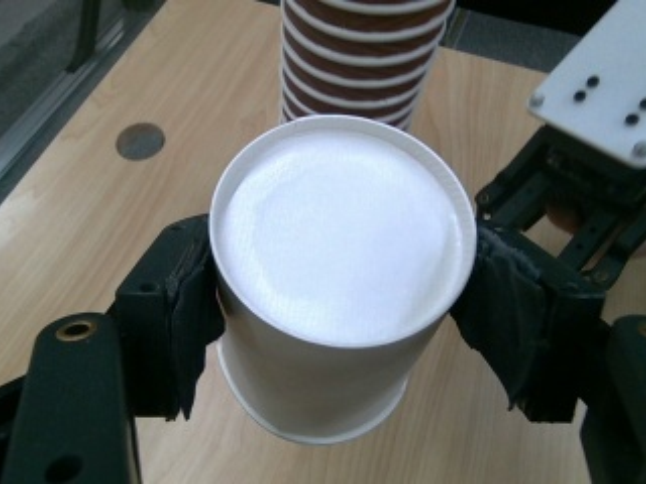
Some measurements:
Q1. What's the as-the-crow-flies distance from the surface at (120, 188) to the surface at (237, 25), in millimetres? Answer in a sentence.
A1. The real-world distance between the surface at (120, 188) and the surface at (237, 25) is approximately 259 millimeters.

Q2. Is the surface at (606, 335) farther from the camera than the surface at (237, 25)?
A2. No.

Q3. What's the distance between the surface at (321, 27) and the surface at (27, 99), in millimetres? Answer in a sentence.
A3. The vector from the surface at (321, 27) to the surface at (27, 99) has a length of 1448 millimeters.

Q4. What's the camera's distance to the surface at (15, 87), in millimetres? Answer in a sentence.
A4. The picture puts the surface at (15, 87) at a depth of 1303 millimeters.

Q5. What depth does the camera see the surface at (253, 422) at, in millimetres? Tell me briefly.
A5. The depth at the surface at (253, 422) is 317 millimeters.

Q6. Find the distance between the surface at (321, 27) and the camera. In millimetres, please. Answer in a sentence.
A6. The surface at (321, 27) appears at a camera distance of 212 millimeters.

Q7. Is the surface at (27, 99) nearer than 560 millimeters to the camera or not?
A7. No.

Q8. Can you estimate how far the surface at (253, 422) is from the surface at (15, 87), in millimetres? Answer in a sentence.
A8. The distance separating the surface at (15, 87) and the surface at (253, 422) is roughly 1483 millimeters.

